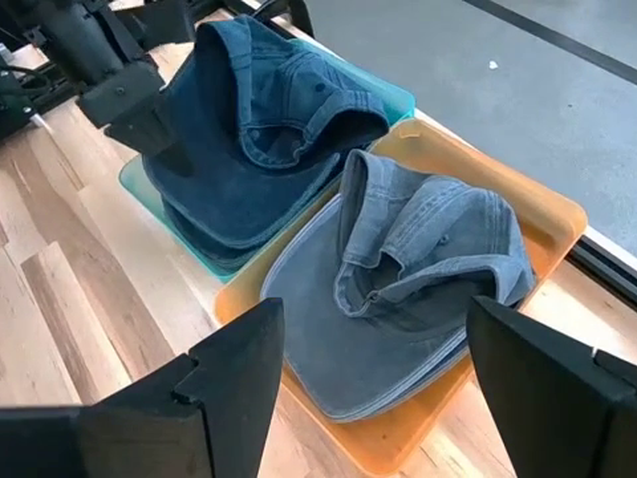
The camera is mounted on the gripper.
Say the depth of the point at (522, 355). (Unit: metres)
0.078 m
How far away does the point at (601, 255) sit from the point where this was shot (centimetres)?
35.8 cm
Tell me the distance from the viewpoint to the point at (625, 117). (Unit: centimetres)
149.0 cm
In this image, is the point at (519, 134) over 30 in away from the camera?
yes
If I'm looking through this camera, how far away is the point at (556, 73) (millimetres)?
1658 mm
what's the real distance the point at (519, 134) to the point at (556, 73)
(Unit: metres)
0.367 m
